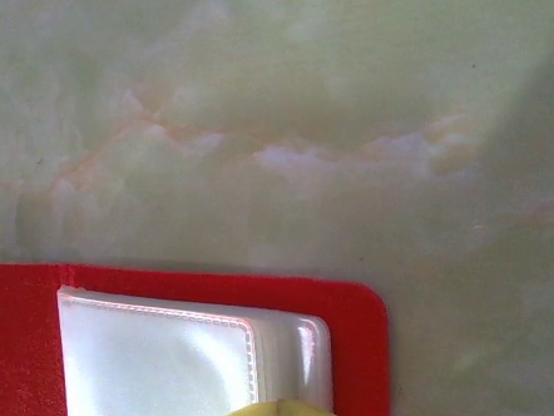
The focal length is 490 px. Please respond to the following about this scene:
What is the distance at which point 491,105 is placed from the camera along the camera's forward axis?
80 mm

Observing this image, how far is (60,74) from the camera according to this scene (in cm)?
12.9

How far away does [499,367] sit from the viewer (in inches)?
3.17

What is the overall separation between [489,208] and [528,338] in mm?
22

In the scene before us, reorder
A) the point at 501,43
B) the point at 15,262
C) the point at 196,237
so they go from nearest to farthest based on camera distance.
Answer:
the point at 501,43 → the point at 196,237 → the point at 15,262

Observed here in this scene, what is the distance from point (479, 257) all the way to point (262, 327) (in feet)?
0.135

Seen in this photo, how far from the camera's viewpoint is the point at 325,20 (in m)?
0.093

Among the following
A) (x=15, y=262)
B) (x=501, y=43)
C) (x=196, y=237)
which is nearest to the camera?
(x=501, y=43)

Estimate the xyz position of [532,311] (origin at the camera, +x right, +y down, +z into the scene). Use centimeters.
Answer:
(4.1, 1.7, 7.8)

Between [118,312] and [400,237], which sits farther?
[118,312]

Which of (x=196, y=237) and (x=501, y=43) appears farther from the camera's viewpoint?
(x=196, y=237)

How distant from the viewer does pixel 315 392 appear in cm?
9.1

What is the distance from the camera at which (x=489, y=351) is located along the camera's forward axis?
8.1cm

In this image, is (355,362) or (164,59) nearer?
(355,362)

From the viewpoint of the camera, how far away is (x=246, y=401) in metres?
0.095

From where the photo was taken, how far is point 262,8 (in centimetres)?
10.0

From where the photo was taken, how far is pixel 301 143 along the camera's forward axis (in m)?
0.097

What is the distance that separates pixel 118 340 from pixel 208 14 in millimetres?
76

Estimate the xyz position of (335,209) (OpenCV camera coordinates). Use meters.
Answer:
(0.011, 0.000, 0.094)

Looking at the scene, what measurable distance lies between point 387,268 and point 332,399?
28mm

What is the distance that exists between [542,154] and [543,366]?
34 mm

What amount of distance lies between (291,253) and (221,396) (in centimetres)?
3.3

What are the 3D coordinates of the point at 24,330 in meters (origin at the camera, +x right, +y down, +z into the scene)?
(-0.069, 0.033, 0.129)
